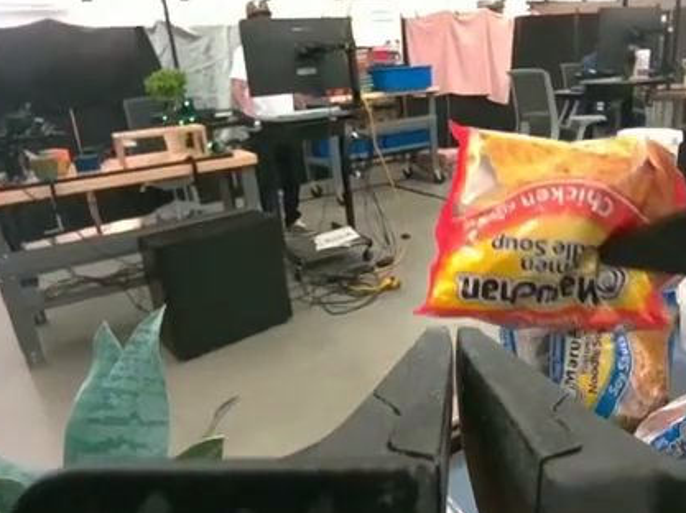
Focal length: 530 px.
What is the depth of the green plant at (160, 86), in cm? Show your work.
Physical span ≈ 22.4 cm
Edges: (145, 86), (186, 86)
Apparent span = 186 - 145 = 41 px
Distance = focal length · physical span / apparent span = 530 · 22.4 / 41 = 289.6 cm
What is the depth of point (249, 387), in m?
2.282
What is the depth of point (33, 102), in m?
2.950
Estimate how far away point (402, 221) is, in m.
4.498
